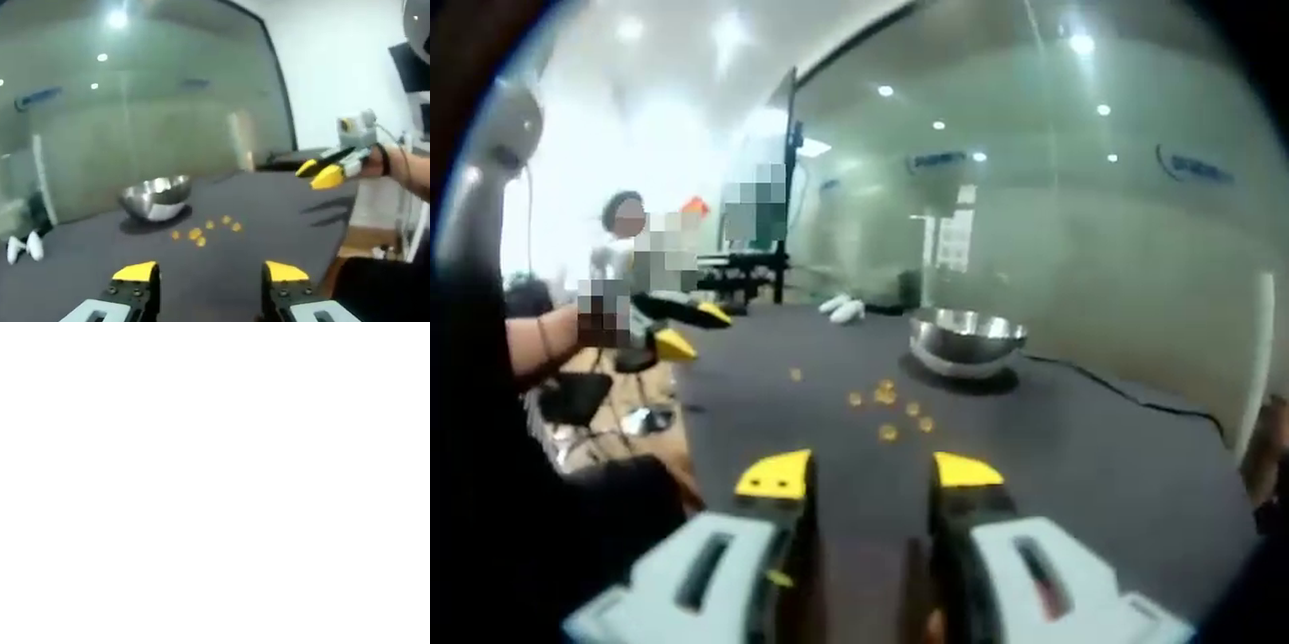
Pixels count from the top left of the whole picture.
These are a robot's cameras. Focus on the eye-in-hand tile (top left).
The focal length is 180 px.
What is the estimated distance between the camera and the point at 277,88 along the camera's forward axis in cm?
144.4

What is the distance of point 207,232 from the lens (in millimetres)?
324

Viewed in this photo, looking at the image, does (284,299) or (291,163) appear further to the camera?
(291,163)

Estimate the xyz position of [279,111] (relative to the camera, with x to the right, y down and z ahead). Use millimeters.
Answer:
(551, -439, 1431)

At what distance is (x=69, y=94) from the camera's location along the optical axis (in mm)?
514

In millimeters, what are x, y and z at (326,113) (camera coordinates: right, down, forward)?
(961, -436, 1296)

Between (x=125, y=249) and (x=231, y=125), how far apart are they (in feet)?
3.025

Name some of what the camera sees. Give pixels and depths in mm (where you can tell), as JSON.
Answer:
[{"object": "bowl", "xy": [157, 198], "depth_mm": 347}, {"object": "scattered candies", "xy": [195, 234], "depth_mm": 321}, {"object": "glass wall", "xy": [121, 110]}, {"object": "table", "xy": [106, 268], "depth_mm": 218}]

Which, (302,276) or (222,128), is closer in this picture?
(302,276)

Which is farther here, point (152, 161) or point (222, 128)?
point (222, 128)

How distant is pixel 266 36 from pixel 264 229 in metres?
1.866

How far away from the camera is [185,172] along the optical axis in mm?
873

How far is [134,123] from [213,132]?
0.438m

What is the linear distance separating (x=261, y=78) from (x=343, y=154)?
1210 millimetres

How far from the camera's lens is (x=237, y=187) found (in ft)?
2.017

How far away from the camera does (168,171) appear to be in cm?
81.8

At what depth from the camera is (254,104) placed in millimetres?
1217

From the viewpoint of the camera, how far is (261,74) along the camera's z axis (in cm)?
130.5
